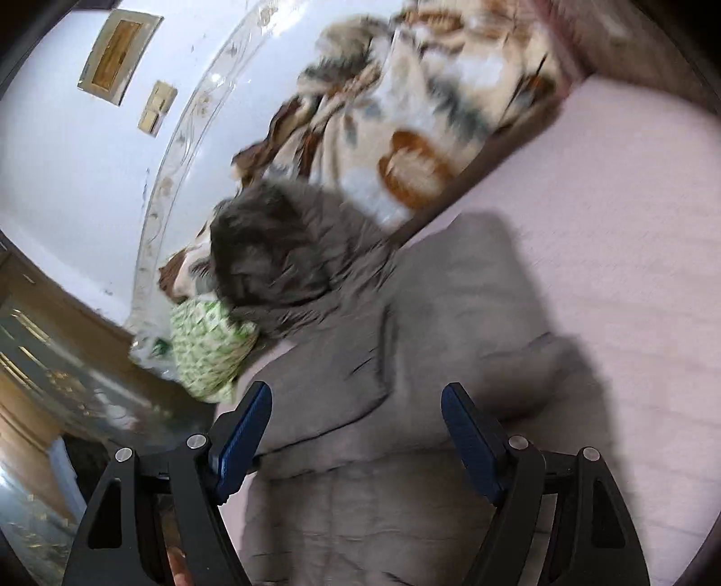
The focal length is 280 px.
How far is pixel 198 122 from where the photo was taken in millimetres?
539

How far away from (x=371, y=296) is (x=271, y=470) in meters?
0.281

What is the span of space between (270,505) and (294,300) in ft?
1.088

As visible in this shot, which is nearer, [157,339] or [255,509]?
[255,509]

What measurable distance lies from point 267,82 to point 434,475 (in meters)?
0.807

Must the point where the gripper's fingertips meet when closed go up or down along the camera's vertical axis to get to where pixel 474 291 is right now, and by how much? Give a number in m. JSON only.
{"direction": "up", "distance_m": 0.051}

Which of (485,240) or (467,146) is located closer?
(485,240)

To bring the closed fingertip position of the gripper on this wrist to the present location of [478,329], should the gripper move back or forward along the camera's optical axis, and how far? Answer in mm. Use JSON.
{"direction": "forward", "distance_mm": 63}

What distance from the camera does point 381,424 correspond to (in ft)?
0.743

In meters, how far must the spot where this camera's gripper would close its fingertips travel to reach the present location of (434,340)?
0.111

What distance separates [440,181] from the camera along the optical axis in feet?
1.148

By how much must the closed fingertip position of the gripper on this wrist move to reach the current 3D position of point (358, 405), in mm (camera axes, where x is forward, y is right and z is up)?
(117, 1, -51)

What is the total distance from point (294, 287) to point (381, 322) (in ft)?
0.699

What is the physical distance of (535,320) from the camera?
0.540 feet

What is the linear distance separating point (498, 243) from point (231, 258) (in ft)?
1.149

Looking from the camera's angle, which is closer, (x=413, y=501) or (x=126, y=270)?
(x=413, y=501)

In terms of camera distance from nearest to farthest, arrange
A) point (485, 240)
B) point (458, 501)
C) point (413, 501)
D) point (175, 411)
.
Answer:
point (458, 501)
point (413, 501)
point (485, 240)
point (175, 411)

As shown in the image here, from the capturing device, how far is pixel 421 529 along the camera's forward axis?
0.515ft

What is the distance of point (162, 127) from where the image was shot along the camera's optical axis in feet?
1.726

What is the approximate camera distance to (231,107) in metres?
0.525

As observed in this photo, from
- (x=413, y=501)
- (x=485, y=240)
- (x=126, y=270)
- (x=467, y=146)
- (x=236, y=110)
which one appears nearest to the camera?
(x=413, y=501)

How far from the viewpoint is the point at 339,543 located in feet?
0.660

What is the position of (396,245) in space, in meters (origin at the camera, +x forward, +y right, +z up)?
(0.448, 0.067, 0.107)

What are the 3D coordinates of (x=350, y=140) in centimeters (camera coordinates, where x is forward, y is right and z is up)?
(37.9, -0.9, 26.8)

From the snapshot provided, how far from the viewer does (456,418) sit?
3.72 inches

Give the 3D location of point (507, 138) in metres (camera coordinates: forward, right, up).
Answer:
(0.295, 0.216, 0.245)

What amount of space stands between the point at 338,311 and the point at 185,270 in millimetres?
412
